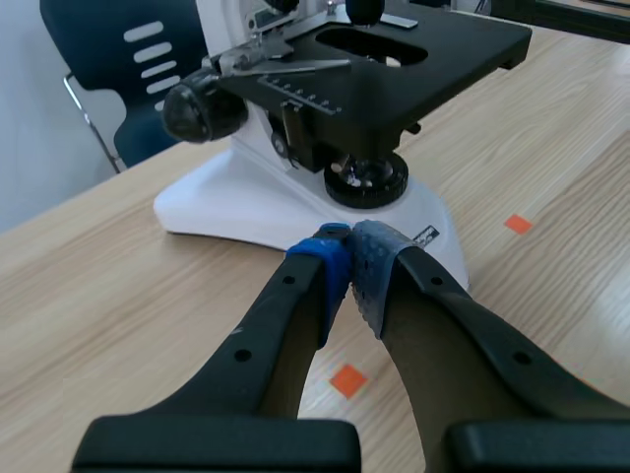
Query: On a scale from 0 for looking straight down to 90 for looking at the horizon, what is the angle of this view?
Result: 43 deg
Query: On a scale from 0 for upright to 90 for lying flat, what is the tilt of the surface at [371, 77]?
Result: 90 deg
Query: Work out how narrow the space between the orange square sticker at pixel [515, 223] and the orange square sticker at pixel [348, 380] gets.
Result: 0.20 meters
